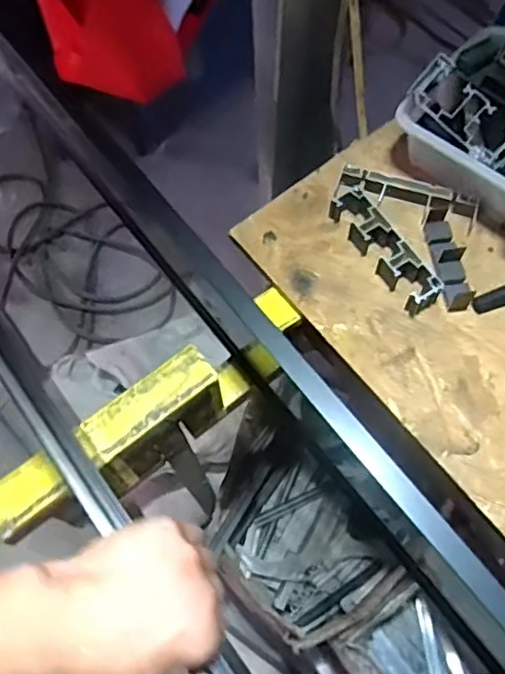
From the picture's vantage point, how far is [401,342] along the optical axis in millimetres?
583

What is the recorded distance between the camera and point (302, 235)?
0.633 metres

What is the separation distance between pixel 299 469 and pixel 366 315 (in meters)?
0.584

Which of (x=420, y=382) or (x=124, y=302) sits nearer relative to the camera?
(x=420, y=382)

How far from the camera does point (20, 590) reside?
13.54 inches

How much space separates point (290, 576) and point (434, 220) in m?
0.677

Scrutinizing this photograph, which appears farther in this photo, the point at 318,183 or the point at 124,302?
the point at 124,302

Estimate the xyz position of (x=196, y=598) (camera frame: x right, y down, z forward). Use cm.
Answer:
(-3.2, 15.0, 36.7)

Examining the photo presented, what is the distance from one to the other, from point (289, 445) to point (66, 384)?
53.7 cm

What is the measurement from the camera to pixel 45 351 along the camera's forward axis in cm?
164.9

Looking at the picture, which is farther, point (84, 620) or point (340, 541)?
point (340, 541)

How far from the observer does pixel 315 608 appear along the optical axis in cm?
103.5

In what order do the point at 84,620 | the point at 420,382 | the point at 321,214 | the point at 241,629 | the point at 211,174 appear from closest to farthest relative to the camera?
the point at 84,620, the point at 420,382, the point at 321,214, the point at 241,629, the point at 211,174

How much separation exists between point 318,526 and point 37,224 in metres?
1.173

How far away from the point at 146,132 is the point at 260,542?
3.931ft

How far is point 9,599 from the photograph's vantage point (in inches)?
13.35

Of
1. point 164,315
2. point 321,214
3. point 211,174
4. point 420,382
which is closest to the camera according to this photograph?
point 420,382

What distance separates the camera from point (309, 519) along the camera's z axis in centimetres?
108.5

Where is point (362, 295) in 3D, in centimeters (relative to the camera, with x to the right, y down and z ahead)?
(10.6, -4.0, 60.1)

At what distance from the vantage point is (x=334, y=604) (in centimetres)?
103.4

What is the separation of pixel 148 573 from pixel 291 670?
1055mm

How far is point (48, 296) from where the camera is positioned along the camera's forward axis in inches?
66.49

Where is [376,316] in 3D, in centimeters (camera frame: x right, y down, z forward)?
(11.7, -1.9, 59.1)
